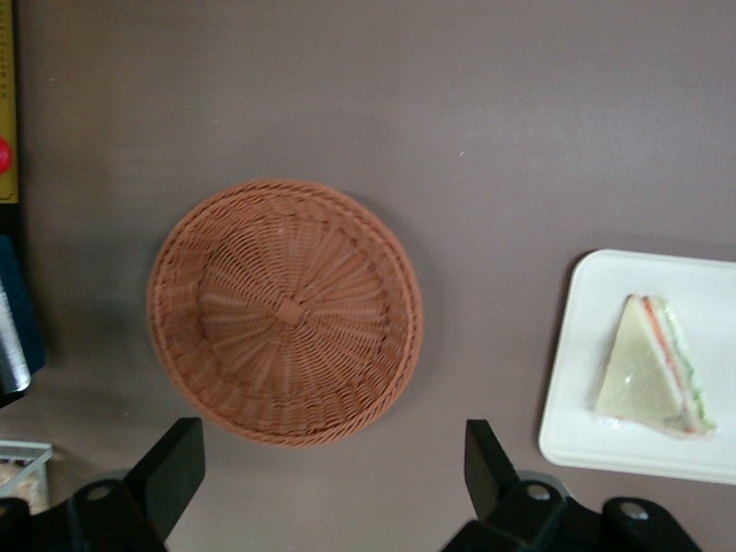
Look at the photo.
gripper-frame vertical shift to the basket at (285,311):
3.8 cm down
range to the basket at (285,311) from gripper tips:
35.5 cm
